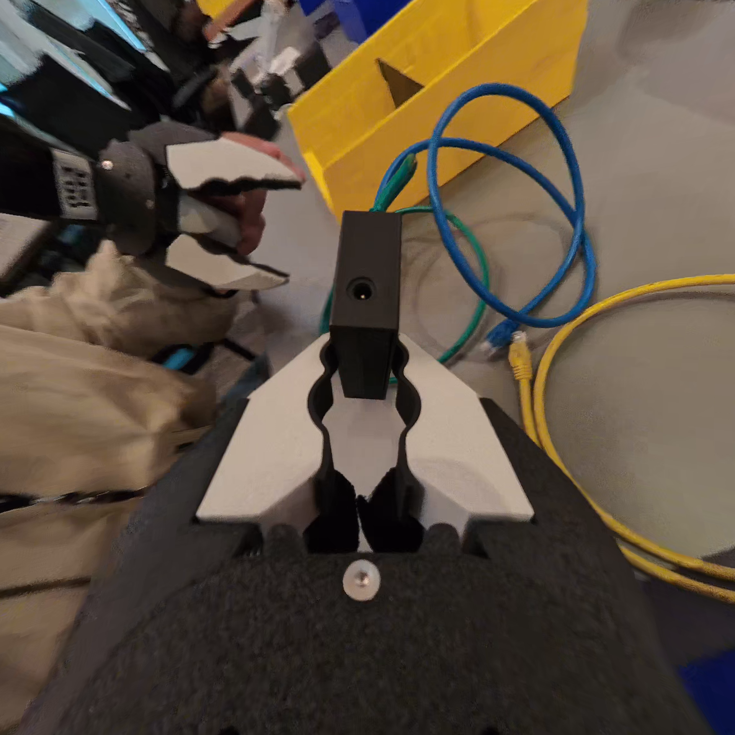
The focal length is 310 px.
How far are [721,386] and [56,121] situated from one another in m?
1.546

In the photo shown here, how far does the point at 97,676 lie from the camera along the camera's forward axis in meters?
0.040

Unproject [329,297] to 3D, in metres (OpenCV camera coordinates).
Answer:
(-0.046, -0.083, 0.368)

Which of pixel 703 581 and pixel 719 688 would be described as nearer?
pixel 719 688

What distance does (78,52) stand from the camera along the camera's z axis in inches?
48.97

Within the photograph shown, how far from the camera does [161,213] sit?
21.7 centimetres

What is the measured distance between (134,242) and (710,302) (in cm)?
39.4

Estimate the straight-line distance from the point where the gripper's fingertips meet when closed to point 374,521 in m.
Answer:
0.158

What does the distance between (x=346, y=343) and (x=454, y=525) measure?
0.226ft

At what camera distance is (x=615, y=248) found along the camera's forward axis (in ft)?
0.794

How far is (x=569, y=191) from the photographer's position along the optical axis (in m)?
0.283

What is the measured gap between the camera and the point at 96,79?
129.27 inches

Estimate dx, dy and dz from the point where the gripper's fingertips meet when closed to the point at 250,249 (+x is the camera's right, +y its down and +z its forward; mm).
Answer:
(-109, -95, 136)

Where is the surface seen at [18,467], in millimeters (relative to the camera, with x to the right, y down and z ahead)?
(-301, 86, 266)

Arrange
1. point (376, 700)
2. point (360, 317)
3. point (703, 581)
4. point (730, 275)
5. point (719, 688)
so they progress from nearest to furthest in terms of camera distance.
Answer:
1. point (376, 700)
2. point (360, 317)
3. point (719, 688)
4. point (703, 581)
5. point (730, 275)

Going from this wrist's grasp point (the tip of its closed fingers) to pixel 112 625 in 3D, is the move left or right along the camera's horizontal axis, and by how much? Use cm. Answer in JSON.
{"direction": "left", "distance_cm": 3.9}

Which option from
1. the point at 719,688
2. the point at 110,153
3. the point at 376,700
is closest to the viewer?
the point at 376,700

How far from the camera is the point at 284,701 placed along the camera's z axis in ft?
0.126

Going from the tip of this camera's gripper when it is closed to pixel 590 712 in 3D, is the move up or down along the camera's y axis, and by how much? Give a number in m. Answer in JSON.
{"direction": "down", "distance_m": 0.057}

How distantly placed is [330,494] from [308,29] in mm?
1496

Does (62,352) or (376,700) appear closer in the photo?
(376,700)

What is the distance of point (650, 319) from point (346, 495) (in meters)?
0.256

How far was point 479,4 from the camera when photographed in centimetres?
37.8

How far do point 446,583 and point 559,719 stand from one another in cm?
1.8

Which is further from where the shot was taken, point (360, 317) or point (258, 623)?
point (360, 317)

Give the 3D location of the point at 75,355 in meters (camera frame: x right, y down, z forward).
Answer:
(-0.309, -0.013, 0.326)

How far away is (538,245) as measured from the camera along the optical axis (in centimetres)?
27.5
